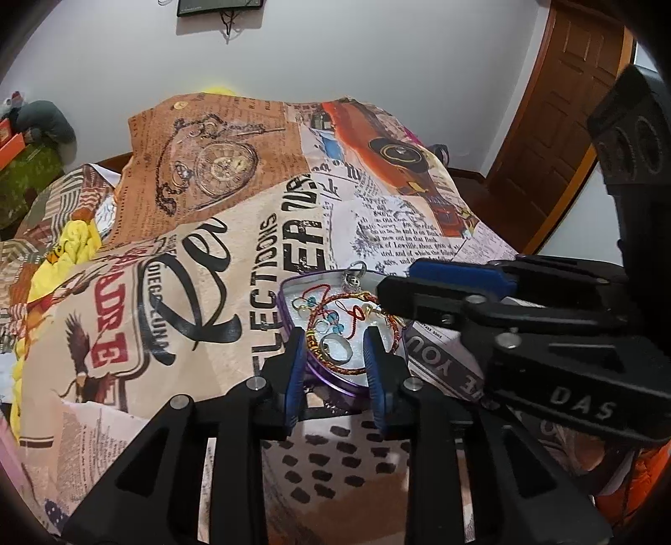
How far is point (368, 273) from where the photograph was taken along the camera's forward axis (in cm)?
20.2

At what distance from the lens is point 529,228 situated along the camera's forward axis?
5.101ft

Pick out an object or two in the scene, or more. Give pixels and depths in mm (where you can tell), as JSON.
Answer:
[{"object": "wooden door", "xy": [566, 105]}, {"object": "silver ring", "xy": [336, 350]}, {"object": "purple heart-shaped tin", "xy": [286, 301], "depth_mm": 172}, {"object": "newspaper-print blanket", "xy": [294, 218], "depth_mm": 259}]

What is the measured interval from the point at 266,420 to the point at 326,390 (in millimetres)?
86

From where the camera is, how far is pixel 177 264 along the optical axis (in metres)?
0.211

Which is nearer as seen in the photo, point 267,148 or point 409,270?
point 409,270

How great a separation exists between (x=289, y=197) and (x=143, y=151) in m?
0.401

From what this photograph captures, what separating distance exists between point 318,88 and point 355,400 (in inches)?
57.00

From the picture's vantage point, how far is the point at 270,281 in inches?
8.41

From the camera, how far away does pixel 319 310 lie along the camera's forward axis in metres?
0.178

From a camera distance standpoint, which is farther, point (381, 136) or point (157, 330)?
point (381, 136)

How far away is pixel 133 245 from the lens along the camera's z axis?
325 millimetres

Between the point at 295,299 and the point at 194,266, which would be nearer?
the point at 295,299

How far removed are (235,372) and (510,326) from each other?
0.169 m

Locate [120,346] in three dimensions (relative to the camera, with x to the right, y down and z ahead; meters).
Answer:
(-0.177, 0.063, 0.149)

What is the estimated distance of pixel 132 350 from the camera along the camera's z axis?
0.503 feet

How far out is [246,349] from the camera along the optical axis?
17.7 cm

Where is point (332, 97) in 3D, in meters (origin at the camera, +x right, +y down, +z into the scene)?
(-0.022, -0.953, 1.194)
